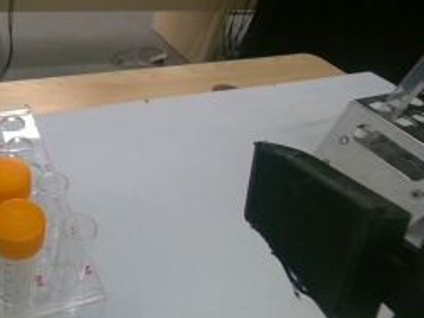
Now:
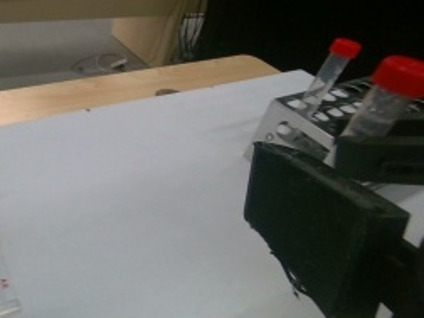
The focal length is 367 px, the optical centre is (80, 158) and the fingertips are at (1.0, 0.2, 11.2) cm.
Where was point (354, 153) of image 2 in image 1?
out of view
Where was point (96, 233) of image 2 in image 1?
[159, 226]
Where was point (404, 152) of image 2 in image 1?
out of view
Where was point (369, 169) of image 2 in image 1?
out of view
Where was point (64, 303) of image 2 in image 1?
[129, 295]
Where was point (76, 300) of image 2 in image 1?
[141, 293]
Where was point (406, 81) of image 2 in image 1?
out of view
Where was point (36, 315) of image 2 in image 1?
[110, 305]
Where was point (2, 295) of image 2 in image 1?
[87, 282]
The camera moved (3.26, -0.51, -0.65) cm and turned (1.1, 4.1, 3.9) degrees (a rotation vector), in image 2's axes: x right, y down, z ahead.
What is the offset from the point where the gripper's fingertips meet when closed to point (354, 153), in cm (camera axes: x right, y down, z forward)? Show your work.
In image 1: out of view, so can't triangulate
Depth by eye ≈ 17.7 cm
Right of the camera ≈ 13.4 cm
Down from the camera ≈ -0.2 cm
From the fingertips = (right, down, depth) - fingertips = (13.4, -0.2, 17.7) - (1.0, 0.2, 11.2) = (12.4, -0.4, 6.5) cm
Would the fingertips close on that exact spot? no
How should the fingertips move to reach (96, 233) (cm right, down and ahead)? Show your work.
In image 1: (159, 226)
Lens distortion: small
Without the rotation = (159, 226) rotated by (-1.1, -4.1, -3.9) degrees = (137, 228)
Shift in x = 137 - 96 = 41 px
Pixels from centre = 137 - 80 = 57 px
Depth = (focal length × move right - pixels from centre × move ahead) / shift = (367 × 3.26 - 57 × (-0.65)) / 41 = (1196.42 - (-37.05)) / 41 = 1233.47 / 41 = 30.1 cm
Right of the camera = (x - centre x) × depth / focal length = (96 - 80) × 30.1 / 367 = 1.3 cm
Down from the camera = (y - centre y) × depth / focal length = (233 - 158) × 30.1 / 367 = 6.2 cm
From the fingertips = (right, down, depth) - fingertips = (1.3, 6.2, 30.1) - (1.0, 0.2, 11.2) = (0.3, 6.0, 18.9) cm
Would the fingertips close on that exact spot? no
